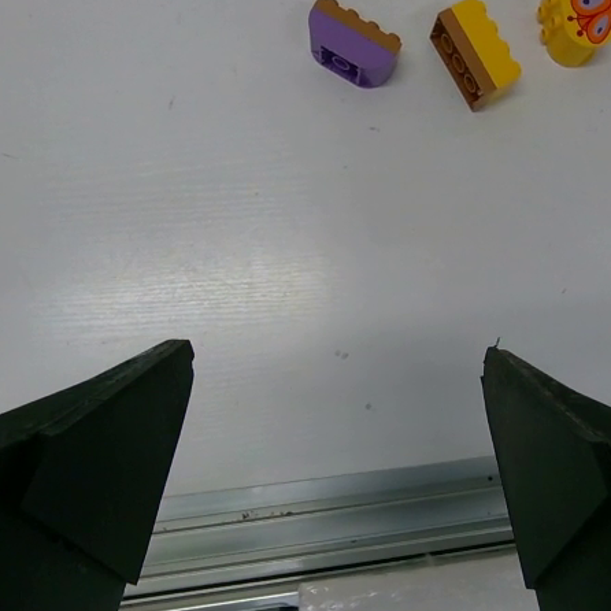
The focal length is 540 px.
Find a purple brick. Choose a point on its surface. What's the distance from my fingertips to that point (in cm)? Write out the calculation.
Where the fingertips would meet: pixel (334, 357), depth ≈ 14.9 cm
Purple brick: pixel (343, 51), depth ≈ 35.1 cm
Forward = object depth - fingertip depth = 35.1 - 14.9 = 20.2 cm
Right of the fingertips ≈ -0.2 cm
Down from the fingertips ≈ -17.7 cm
Straight-line distance = sqrt(forward^2 + right^2 + down^2) = sqrt(20.2^2 + (-0.2)^2 + (-17.7)^2) = 26.9 cm
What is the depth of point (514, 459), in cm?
11.8
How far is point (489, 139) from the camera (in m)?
0.385
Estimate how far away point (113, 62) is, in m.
0.373
